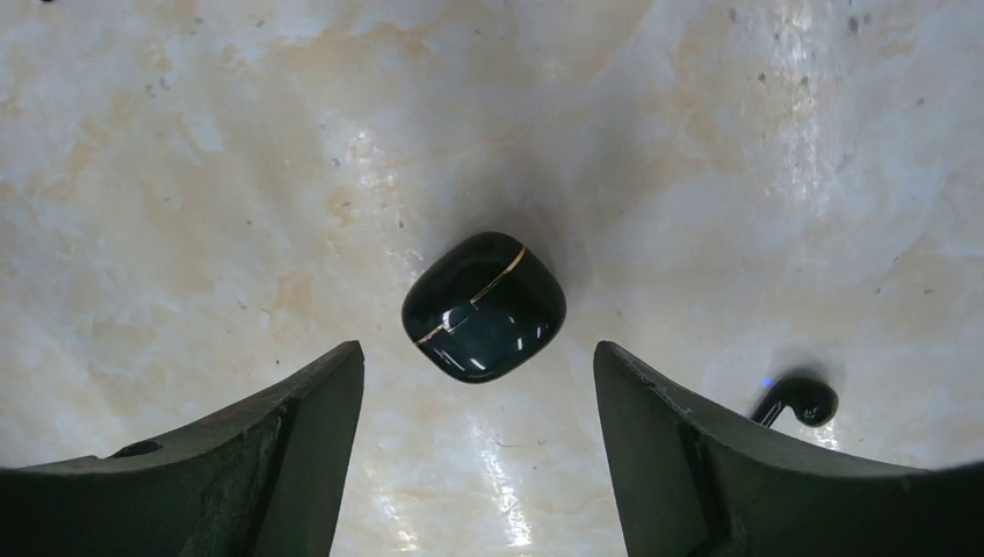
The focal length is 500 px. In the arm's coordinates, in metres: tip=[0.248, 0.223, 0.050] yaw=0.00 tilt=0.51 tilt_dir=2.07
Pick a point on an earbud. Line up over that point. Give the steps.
Earbud: pixel (801, 393)
Going straight down, the gripper lands at: (486, 337)
Offset right in the picture: about 0.102 m
Offset up in the picture: about -0.021 m
Picture right, in the arm's axes = (cos(yaw), sin(yaw)) = (cos(0.00), sin(0.00)) = (1.000, 0.000)
Picture up, in the arm's axes = (-sin(yaw), cos(yaw)) = (0.000, 1.000)
Move = offset right * picture right + offset up * picture up = 0.102 * (1.000, 0.000) + (-0.021) * (0.000, 1.000) = (0.102, -0.021) m
New position = tip + move = (0.248, 0.223) + (0.102, -0.021) = (0.350, 0.202) m
Distance to move = sqrt(0.102^2 + (-0.021)^2) = 0.104 m
Already lined up (within 0.02 m)? 0.104 >= 0.02, so no
